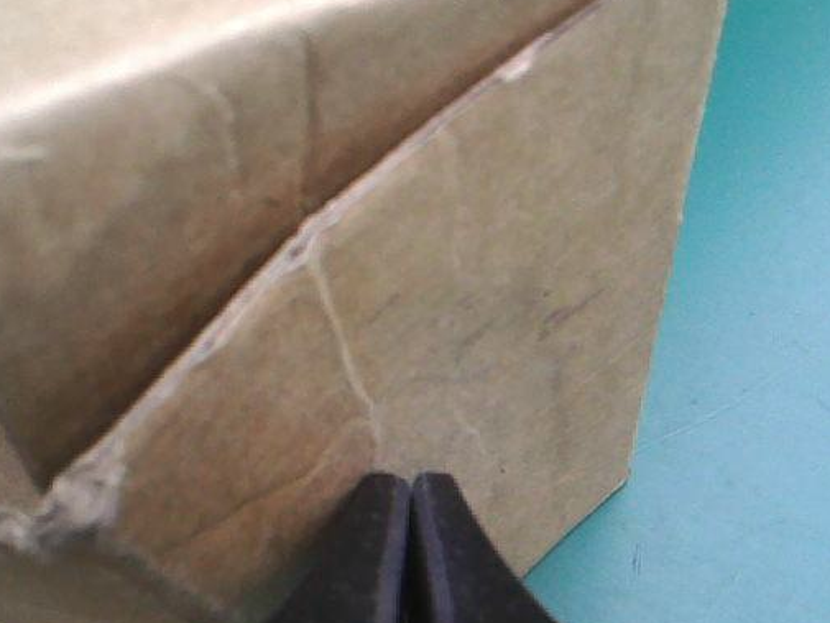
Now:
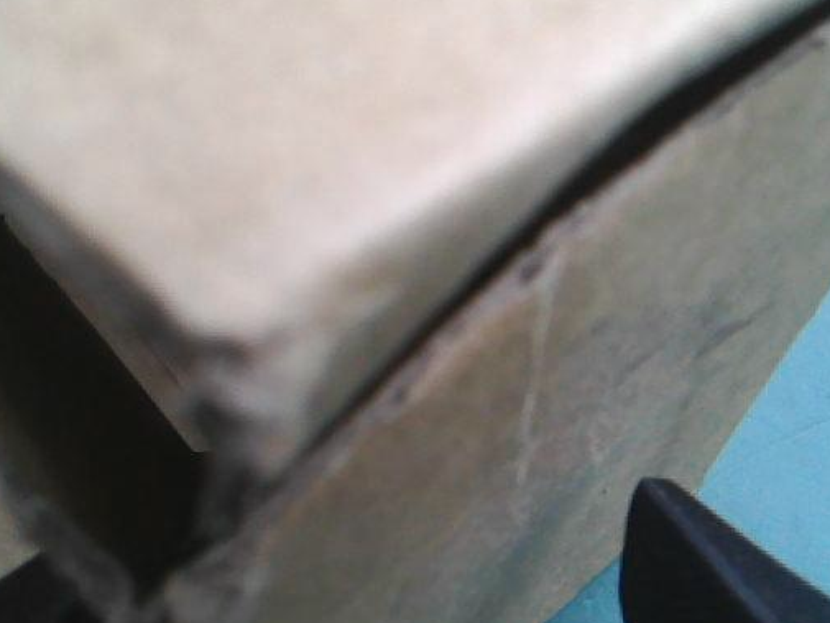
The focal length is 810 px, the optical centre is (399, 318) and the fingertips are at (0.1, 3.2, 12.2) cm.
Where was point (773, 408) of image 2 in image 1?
[661, 399]
